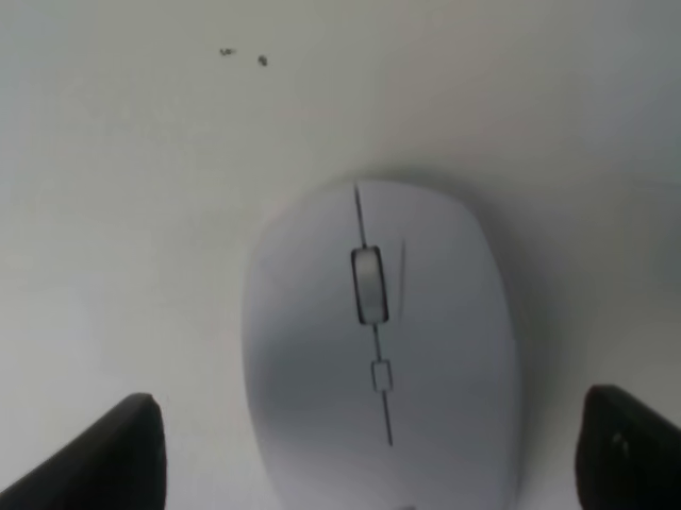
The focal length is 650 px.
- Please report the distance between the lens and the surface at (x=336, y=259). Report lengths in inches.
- The picture puts the surface at (x=336, y=259) at a depth of 5.5 inches.
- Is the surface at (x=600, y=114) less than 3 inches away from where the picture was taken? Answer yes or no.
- No.
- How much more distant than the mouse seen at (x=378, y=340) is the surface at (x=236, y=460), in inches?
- With the mouse seen at (x=378, y=340) set to zero depth, the surface at (x=236, y=460) sits at 1.2 inches.
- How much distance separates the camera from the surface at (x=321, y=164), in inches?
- The camera's distance to the surface at (x=321, y=164) comes out to 6.2 inches.
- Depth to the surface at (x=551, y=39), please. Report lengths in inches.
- The distance between the lens and the surface at (x=551, y=39) is 6.0 inches.
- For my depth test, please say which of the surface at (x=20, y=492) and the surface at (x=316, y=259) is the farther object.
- Of the surface at (x=20, y=492) and the surface at (x=316, y=259), the one farther from the camera is the surface at (x=316, y=259).
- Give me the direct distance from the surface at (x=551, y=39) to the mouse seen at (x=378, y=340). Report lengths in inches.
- The mouse seen at (x=378, y=340) lies at a distance from the surface at (x=551, y=39) of about 3.2 inches.
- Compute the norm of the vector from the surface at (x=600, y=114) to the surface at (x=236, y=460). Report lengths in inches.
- Straight-line distance, the surface at (x=600, y=114) to the surface at (x=236, y=460): 4.9 inches.
